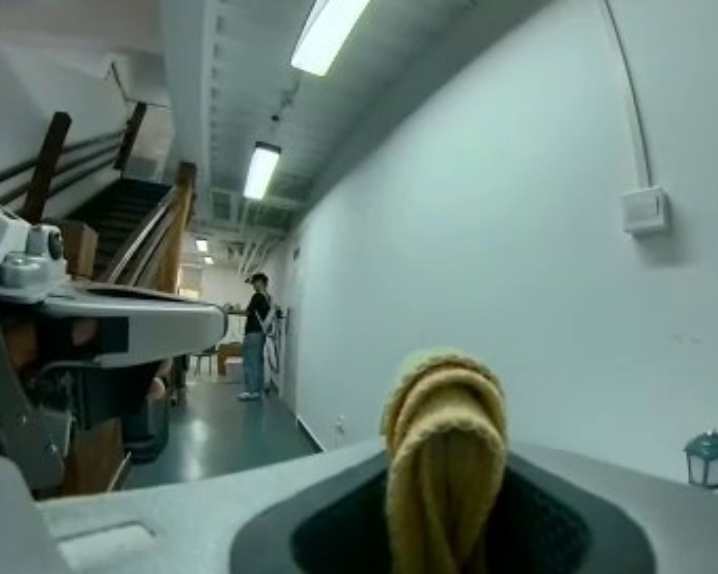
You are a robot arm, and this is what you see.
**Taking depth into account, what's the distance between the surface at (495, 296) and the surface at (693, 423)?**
~602 millimeters

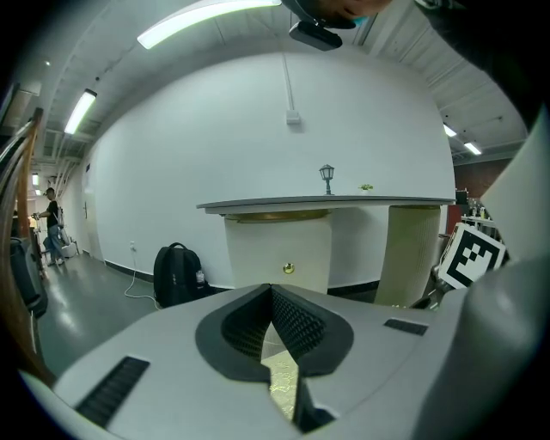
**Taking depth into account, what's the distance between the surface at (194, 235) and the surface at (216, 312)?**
~1020 millimeters

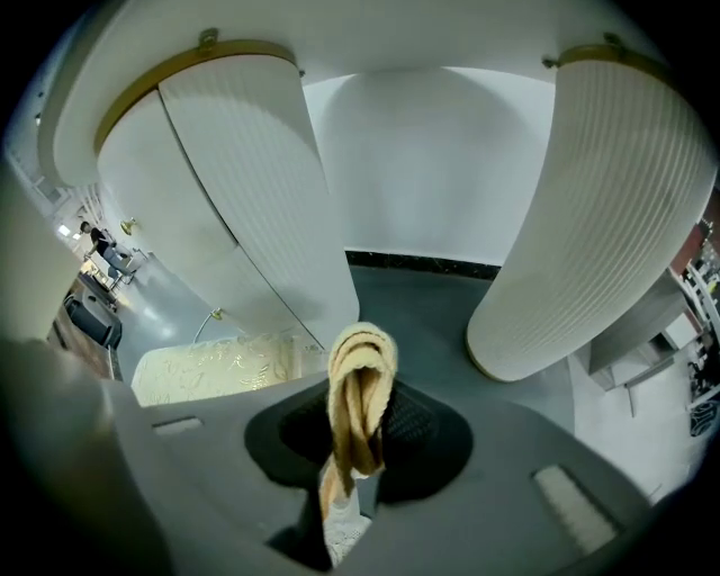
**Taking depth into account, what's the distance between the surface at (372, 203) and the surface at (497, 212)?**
~438 millimeters

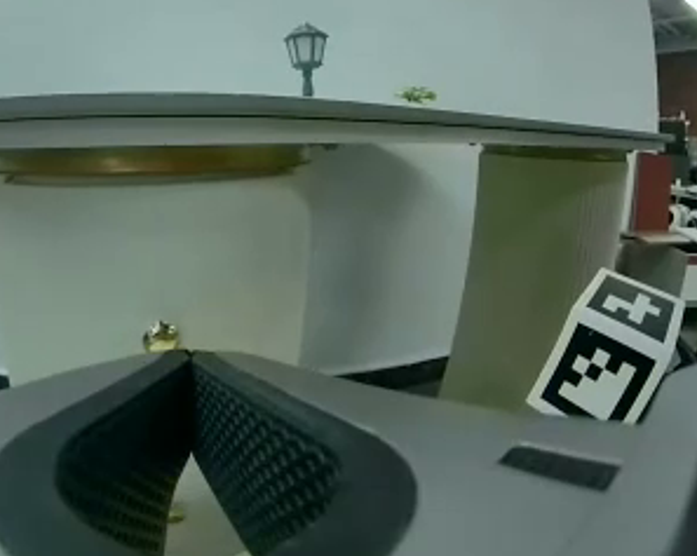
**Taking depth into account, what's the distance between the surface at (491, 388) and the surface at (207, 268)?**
~687 millimeters

